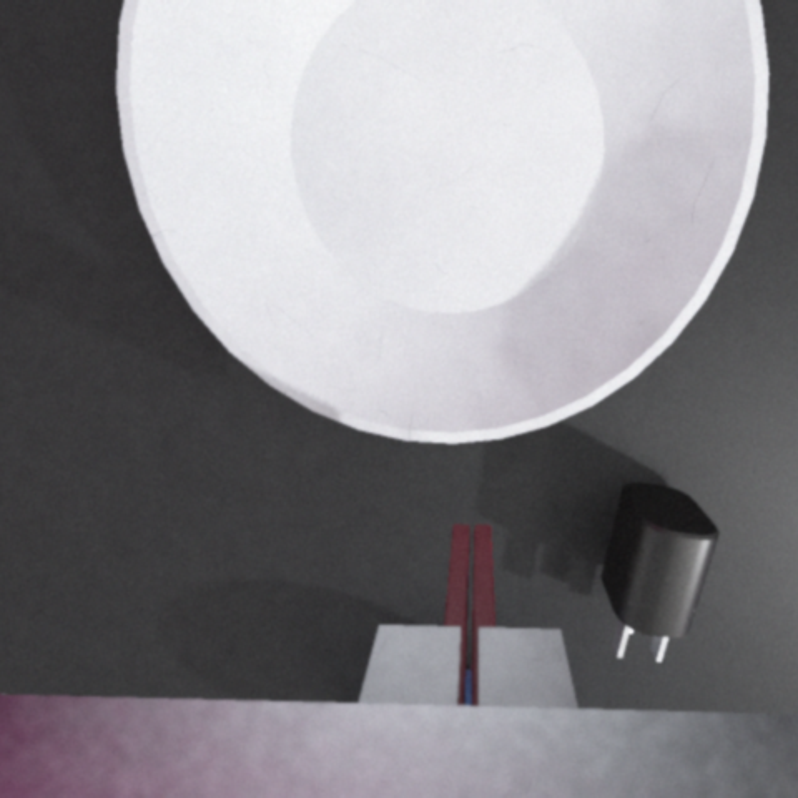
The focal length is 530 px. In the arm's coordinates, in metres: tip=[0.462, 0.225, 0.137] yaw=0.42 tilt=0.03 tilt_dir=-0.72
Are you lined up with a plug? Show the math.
Plug: pixel (657, 562)
Spot straight below the gripper: (471, 470)
Offset right in the picture ~ 0.053 m
Offset up in the picture ~ -0.013 m
Picture right, in the arm's axes = (cos(yaw), sin(yaw)) = (cos(0.42), sin(0.42)) = (0.913, 0.408)
Picture up, in the arm's axes = (-sin(yaw), cos(yaw)) = (-0.408, 0.913)
Move = offset right * picture right + offset up * picture up = 0.053 * (0.913, 0.408) + (-0.013) * (-0.408, 0.913) = (0.054, 0.010) m
Goal = tip + move = (0.462, 0.225) + (0.054, 0.010) = (0.516, 0.235) m
Length of the move = sqrt(0.054**2 + 0.010**2) = 0.055 m
Lined up (within 0.02 m)? 0.055 >= 0.02, so no
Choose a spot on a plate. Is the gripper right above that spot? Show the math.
Plate: pixel (444, 192)
Spot straight below the gripper: (471, 470)
Offset right in the picture ~ -0.009 m
Offset up in the picture ~ 0.086 m
Picture right, in the arm's axes = (cos(yaw), sin(yaw)) = (cos(0.42), sin(0.42)) = (0.913, 0.408)
Picture up, in the arm's axes = (-sin(yaw), cos(yaw)) = (-0.408, 0.913)
Move = offset right * picture right + offset up * picture up = -0.009 * (0.913, 0.408) + 0.086 * (-0.408, 0.913) = (-0.043, 0.075) m
Goal = tip + move = (0.462, 0.225) + (-0.043, 0.075) = (0.419, 0.300) m
Length of the move = sqrt((-0.043)**2 + 0.075**2) = 0.086 m
Lined up (within 0.02 m)? 0.086 >= 0.02, so no
